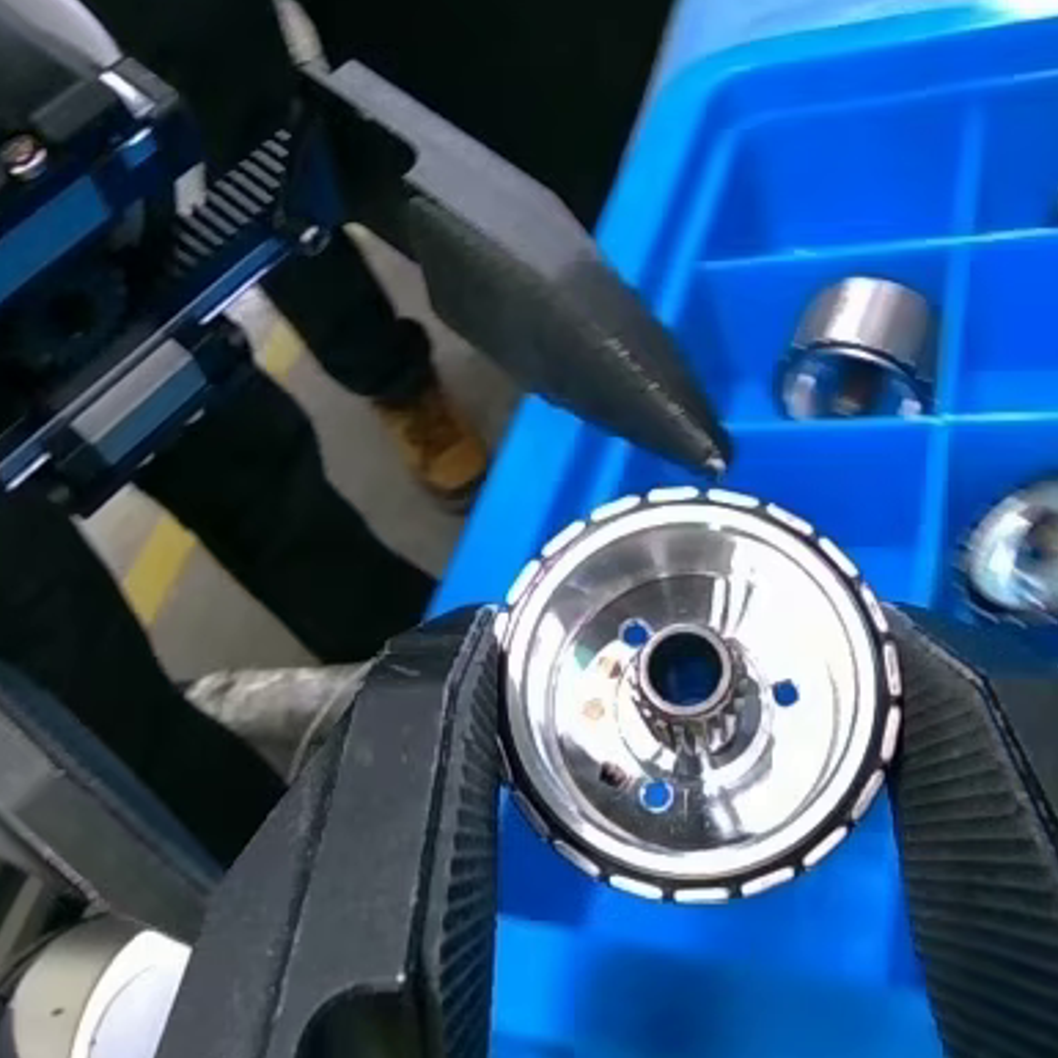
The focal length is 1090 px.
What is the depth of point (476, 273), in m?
0.13
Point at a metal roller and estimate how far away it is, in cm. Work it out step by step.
Location: (704, 715)
Edge pixels: (692, 491), (713, 900)
Size in pixels = sqrt((713 - 692)**2 + (900 - 491)**2) = 410 px
True size ~ 3.6 cm
Distance = focal length * true size / size in pixels = 1090 * 3.6 / 410 = 9.6 cm
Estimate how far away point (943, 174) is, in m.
0.24
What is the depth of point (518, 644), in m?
0.10
